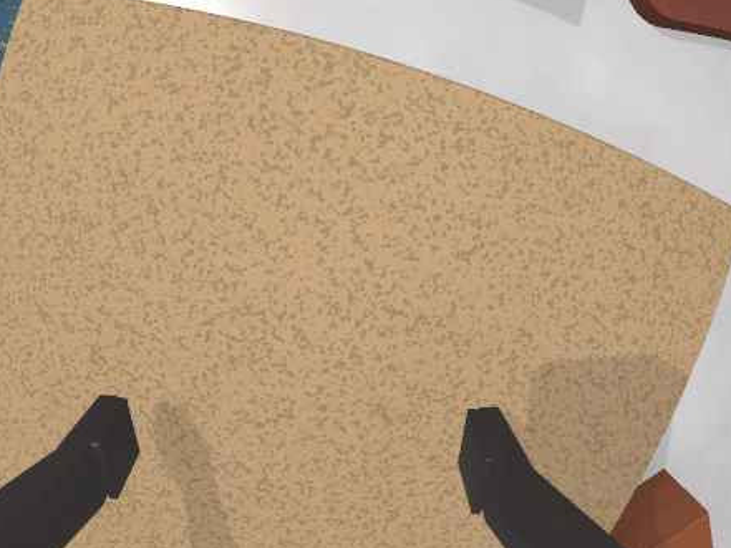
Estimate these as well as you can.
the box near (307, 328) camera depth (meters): 0.120
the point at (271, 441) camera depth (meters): 0.125
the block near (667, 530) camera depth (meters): 0.155
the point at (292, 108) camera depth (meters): 0.111
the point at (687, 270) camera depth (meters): 0.121
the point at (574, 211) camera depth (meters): 0.117
